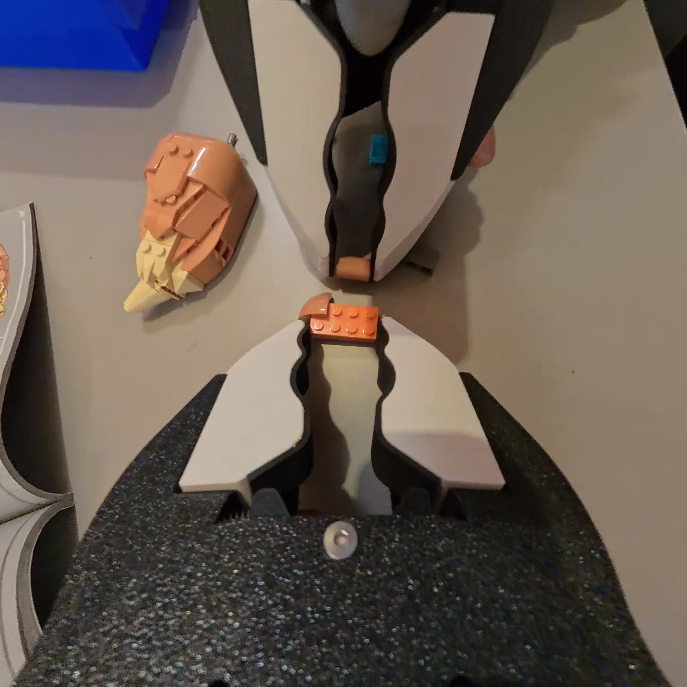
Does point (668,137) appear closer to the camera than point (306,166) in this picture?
No.

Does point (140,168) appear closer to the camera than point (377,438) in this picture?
No.

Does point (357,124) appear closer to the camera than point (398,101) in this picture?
No.

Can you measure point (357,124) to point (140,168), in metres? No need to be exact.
0.14

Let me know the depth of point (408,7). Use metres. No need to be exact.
0.09

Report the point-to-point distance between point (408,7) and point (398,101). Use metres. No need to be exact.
0.03

